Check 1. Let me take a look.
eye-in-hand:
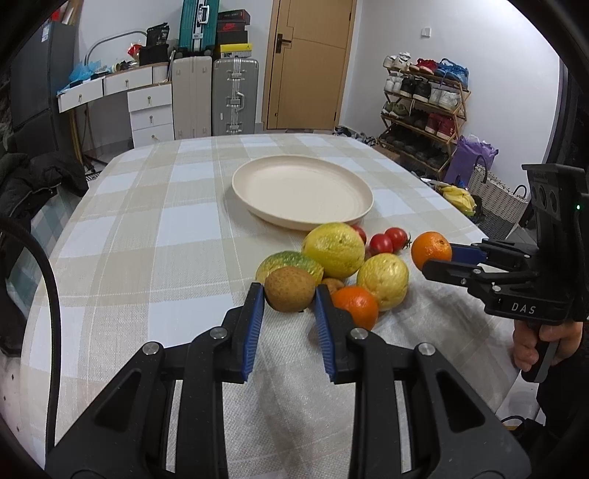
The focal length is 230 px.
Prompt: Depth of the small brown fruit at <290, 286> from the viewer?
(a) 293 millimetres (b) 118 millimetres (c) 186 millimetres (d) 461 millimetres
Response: b

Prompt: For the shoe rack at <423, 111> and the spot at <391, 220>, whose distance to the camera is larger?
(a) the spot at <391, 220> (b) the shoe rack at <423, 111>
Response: b

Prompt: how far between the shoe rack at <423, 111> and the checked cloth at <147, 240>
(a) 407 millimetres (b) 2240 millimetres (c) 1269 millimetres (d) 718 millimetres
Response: b

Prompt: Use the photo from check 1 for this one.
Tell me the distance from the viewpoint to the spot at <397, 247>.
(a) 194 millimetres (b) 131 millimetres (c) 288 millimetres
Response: c

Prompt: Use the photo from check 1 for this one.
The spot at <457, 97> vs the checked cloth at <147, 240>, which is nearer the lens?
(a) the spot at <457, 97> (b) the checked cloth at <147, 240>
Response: b

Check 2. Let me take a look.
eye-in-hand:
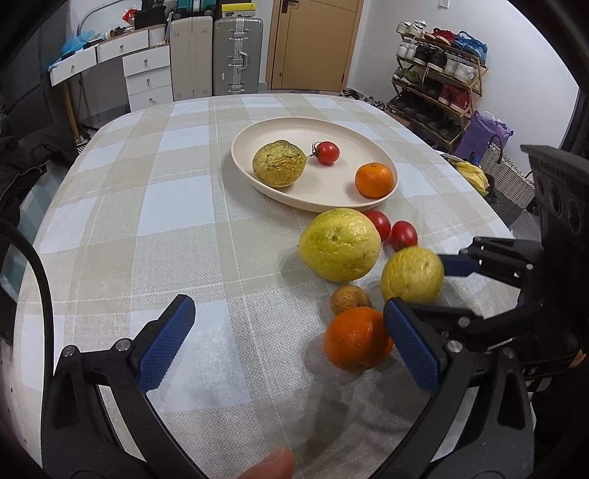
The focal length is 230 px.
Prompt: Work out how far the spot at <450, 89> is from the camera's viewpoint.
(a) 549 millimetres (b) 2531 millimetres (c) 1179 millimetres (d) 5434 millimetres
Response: c

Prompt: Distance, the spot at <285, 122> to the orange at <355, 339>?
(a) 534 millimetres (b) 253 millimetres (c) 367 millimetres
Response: c

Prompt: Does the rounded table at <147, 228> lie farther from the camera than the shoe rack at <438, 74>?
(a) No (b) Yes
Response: a

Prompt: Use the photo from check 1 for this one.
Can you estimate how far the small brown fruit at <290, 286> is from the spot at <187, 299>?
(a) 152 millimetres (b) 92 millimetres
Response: a

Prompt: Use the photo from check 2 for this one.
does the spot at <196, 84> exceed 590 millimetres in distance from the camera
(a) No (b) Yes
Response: b

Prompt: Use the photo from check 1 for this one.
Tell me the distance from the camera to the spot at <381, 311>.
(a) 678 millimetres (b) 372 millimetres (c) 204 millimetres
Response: c

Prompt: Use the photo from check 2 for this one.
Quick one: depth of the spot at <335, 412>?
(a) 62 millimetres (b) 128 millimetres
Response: b

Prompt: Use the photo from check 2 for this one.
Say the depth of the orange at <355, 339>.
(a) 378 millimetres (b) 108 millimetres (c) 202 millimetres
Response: b

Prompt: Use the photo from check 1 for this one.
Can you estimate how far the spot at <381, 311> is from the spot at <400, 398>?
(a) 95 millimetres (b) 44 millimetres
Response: a

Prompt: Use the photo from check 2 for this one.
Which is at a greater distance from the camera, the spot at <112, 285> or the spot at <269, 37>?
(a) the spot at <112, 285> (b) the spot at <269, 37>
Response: b

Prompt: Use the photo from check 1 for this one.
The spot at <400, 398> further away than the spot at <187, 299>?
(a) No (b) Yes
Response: a

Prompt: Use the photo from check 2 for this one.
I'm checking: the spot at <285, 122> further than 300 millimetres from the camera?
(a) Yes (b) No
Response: a

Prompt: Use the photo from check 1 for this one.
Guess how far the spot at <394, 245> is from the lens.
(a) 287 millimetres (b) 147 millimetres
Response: a

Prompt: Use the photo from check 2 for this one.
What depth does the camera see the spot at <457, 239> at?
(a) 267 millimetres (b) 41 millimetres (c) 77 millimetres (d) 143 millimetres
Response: a

